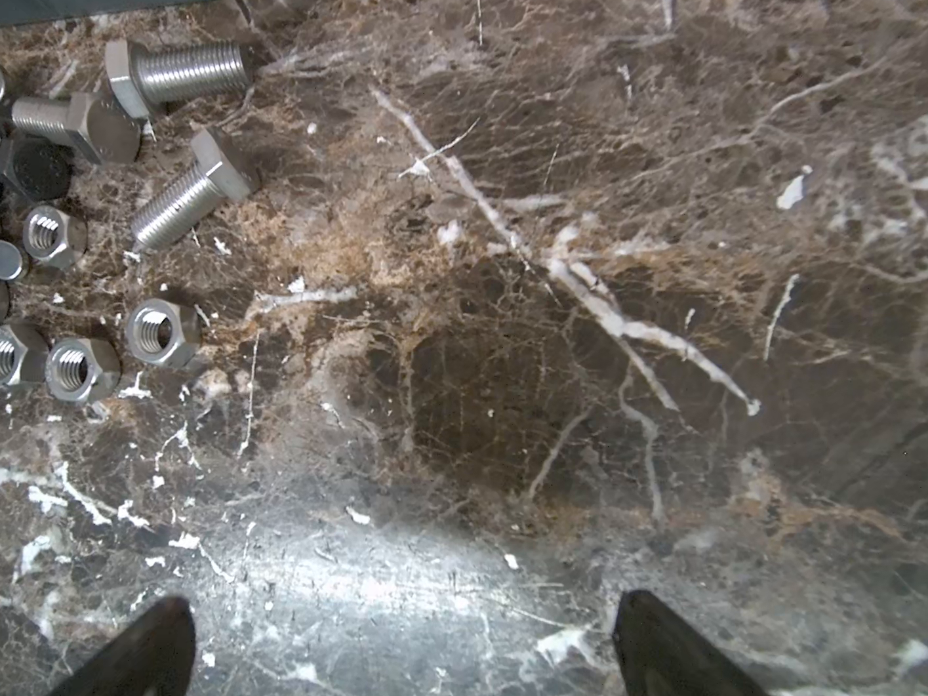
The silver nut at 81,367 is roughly 29 mm across.
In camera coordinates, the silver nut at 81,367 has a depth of 190 mm.
